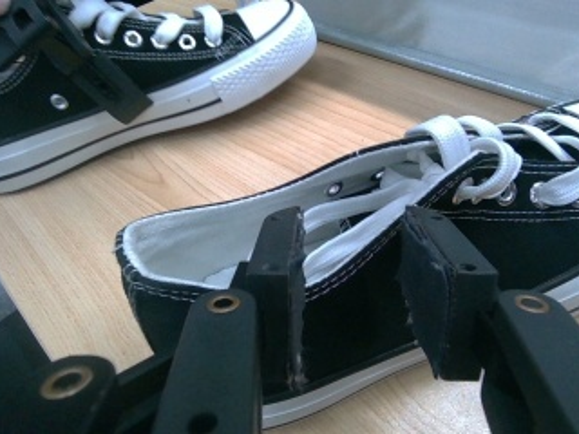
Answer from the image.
Prompt: The spot at <163, 261> farther than the spot at <514, 391> by, in m?
Response: 0.070 m

Prompt: As seen in the photo, which lies farther from the camera: the spot at <310, 71> or the spot at <502, 114>?
Response: the spot at <310, 71>

Prompt: What distance is the spot at <261, 120> from the camera at, in m?
Response: 0.287 m

Prompt: Does the spot at <201, 187> sit beyond the 0.15 m mark from the camera?
Response: yes

